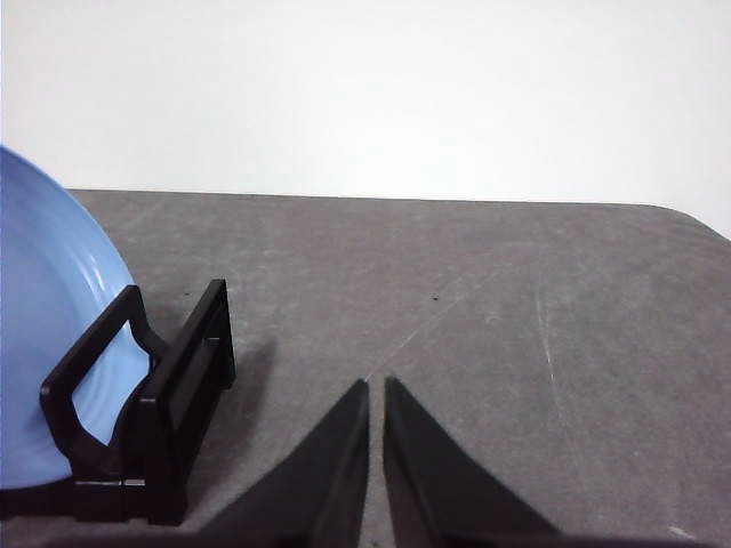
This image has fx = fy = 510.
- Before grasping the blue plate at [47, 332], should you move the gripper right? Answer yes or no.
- no
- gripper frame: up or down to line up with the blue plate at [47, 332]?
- down
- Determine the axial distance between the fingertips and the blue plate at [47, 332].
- 6.7 in
